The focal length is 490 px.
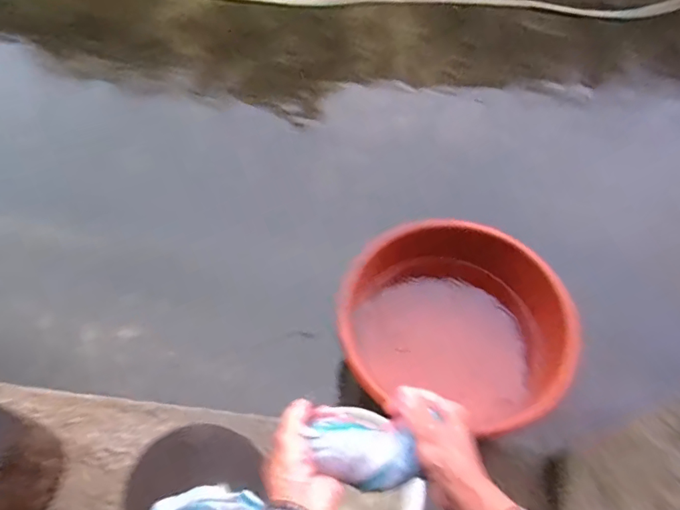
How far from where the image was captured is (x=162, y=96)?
243.7 centimetres

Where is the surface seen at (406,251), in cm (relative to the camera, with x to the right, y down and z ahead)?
(18.5, -0.8, 135.9)

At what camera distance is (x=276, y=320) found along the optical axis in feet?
9.084

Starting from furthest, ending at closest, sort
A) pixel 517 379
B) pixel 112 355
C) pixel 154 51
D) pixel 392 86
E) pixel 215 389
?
pixel 215 389 > pixel 154 51 > pixel 392 86 > pixel 112 355 > pixel 517 379

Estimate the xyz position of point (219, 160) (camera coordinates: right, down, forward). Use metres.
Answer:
(-0.626, -0.494, 2.548)

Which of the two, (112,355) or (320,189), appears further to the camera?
(320,189)

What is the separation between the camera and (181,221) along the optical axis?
2614mm

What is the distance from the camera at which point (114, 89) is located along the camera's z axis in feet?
7.874

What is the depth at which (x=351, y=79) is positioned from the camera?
221.2 centimetres

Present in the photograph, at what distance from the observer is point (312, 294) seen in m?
2.757

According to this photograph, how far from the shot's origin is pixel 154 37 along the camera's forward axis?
2.401m

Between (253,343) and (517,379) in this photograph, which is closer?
(517,379)

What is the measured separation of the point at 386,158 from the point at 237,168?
777 mm

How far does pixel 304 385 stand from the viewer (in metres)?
2.763

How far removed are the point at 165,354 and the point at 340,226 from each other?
4.382 ft

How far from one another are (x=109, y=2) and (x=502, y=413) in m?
2.511

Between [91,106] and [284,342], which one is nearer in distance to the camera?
[91,106]

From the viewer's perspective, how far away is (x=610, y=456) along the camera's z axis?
2.906 feet

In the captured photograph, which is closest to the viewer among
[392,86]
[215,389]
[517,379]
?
[517,379]

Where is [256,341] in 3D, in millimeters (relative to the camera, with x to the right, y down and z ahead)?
(-475, 490, 2762)

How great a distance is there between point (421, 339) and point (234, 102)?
1704 millimetres

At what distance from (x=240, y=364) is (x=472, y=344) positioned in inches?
70.58

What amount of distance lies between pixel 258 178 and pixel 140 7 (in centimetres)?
98.5
